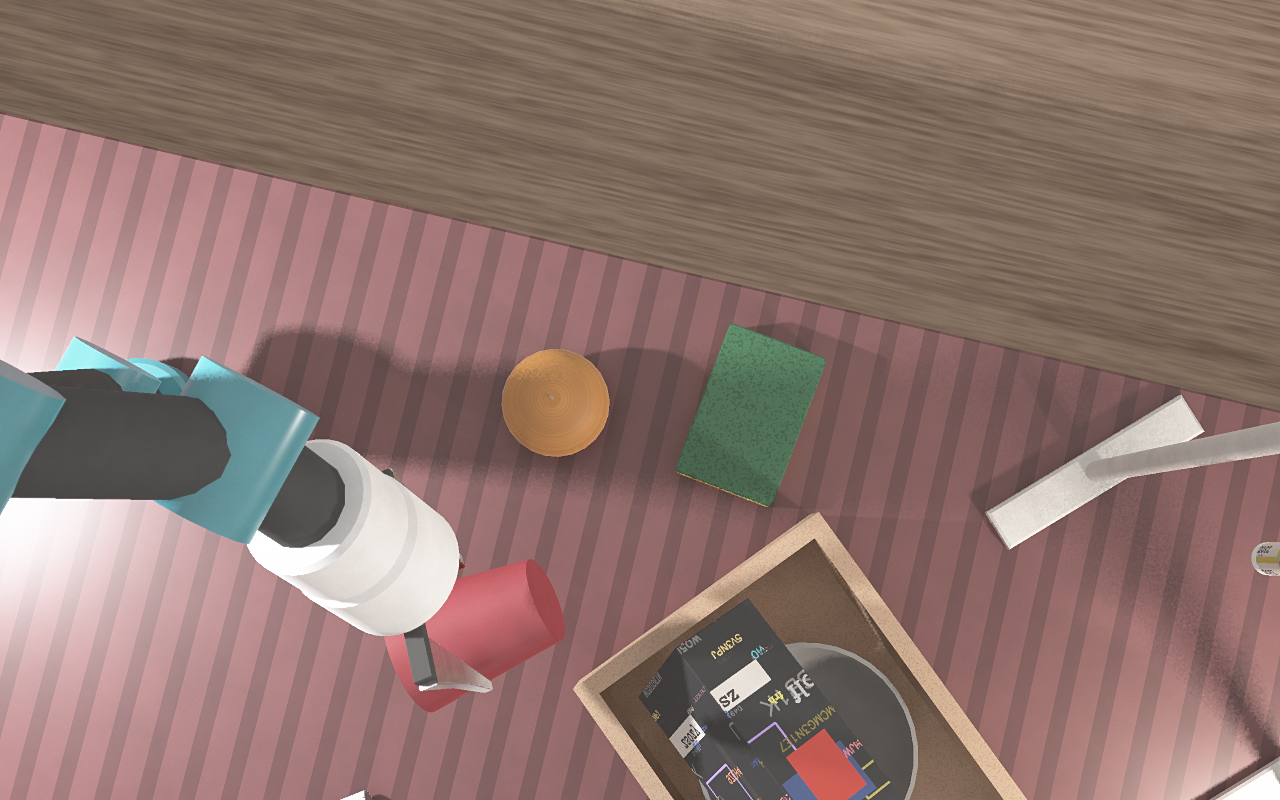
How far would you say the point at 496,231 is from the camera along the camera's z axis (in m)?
1.22

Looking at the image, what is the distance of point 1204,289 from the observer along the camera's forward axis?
1.93 metres

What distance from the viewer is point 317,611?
3.937ft

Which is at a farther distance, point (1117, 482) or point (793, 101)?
point (793, 101)

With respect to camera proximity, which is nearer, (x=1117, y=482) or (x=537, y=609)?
(x=537, y=609)

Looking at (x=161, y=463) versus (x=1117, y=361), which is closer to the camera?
(x=161, y=463)

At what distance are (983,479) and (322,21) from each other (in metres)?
1.11

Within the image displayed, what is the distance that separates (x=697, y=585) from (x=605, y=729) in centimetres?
13.4

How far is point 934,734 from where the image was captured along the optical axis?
118.0cm

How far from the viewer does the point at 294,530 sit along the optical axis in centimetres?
81.8

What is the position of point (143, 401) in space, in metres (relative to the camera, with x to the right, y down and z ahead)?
(-0.213, 0.001, 0.729)

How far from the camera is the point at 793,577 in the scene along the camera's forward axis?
1192mm

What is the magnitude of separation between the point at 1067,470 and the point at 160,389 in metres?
0.64

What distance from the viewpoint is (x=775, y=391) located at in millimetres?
1179

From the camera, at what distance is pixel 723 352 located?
1.18 m

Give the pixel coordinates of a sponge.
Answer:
(750,415)

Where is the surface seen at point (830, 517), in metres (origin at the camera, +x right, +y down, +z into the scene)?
(0.135, 0.083, 1.198)

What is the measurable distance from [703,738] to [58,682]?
472 millimetres
